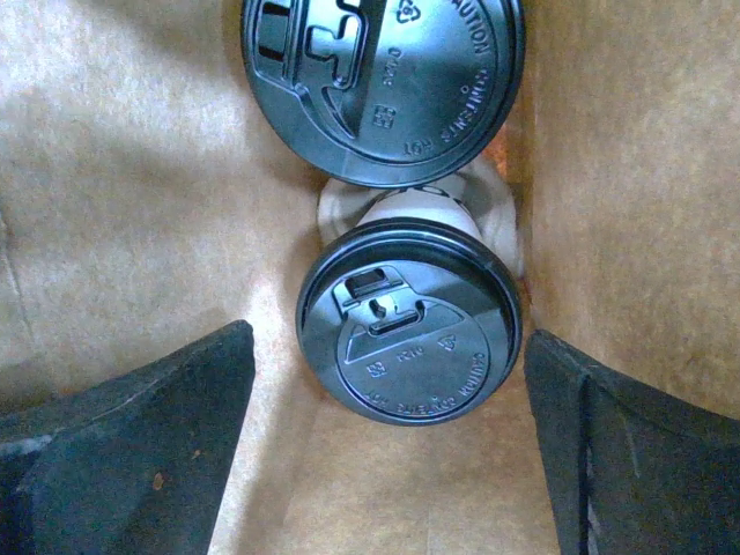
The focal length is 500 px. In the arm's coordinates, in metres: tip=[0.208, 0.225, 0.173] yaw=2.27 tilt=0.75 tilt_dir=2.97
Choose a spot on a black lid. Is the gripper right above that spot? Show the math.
Black lid: pixel (397, 280)
Spot straight below the gripper: (360, 312)
Offset right in the image: about 0.012 m
Offset up in the image: about 0.010 m
Image right, in the arm's axes = (cos(yaw), sin(yaw)) = (cos(2.27), sin(2.27)) = (-0.644, 0.765)
Image up, in the arm's axes = (-sin(yaw), cos(yaw)) = (-0.765, -0.644)
Move = offset right * image right + offset up * image up = 0.012 * (-0.644, 0.765) + 0.010 * (-0.765, -0.644) = (-0.015, 0.003) m
Goal = tip + move = (0.208, 0.225) + (-0.015, 0.003) = (0.193, 0.228) m
Length of the move = sqrt((-0.015)^2 + 0.003^2) = 0.015 m
Lined up (within 0.02 m)? 0.015 < 0.02, so yes
